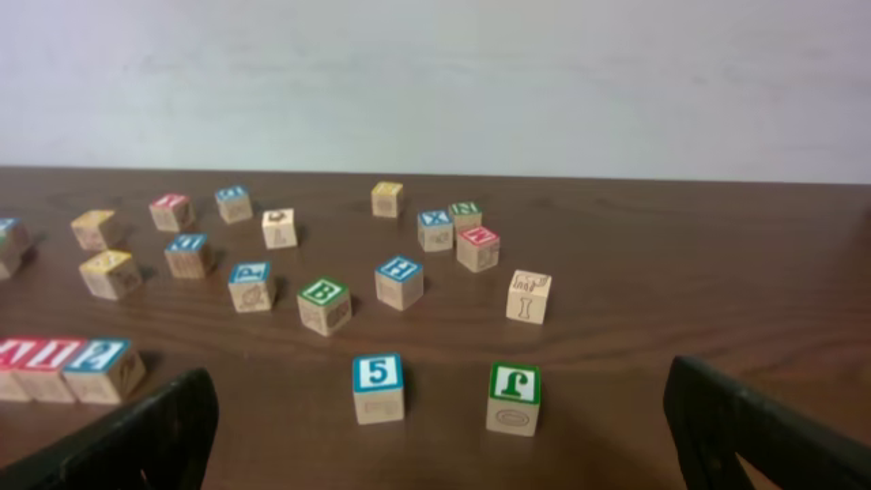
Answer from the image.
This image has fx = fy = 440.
Input: If the wrist rolled 180 degrees so the camera is upside down, would the blue-lettered block at (104,372) show up to the right or left of the green block at (515,379)?
Output: right
Input: Moving a pointer leftward across the image, is the blue-lettered block at (104,372) reached after the plain engraved block at (531,285)?
Output: yes
